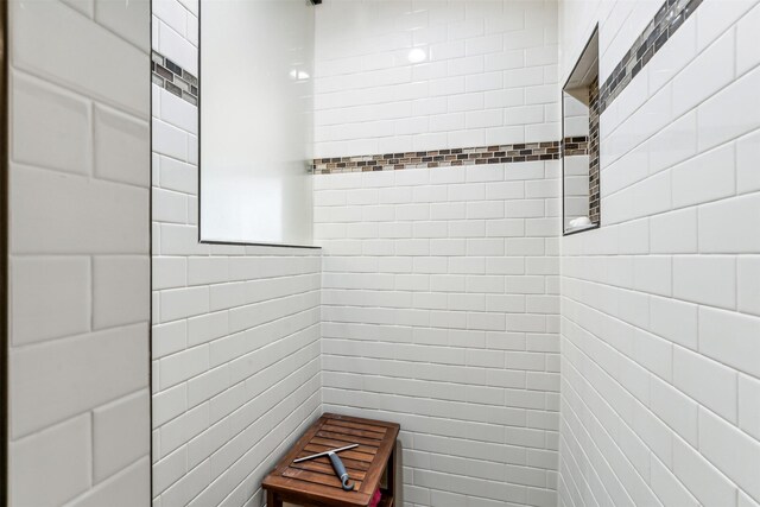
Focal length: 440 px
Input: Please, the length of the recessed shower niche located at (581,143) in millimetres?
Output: 620 millimeters
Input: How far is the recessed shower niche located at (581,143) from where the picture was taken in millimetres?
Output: 1346 millimeters
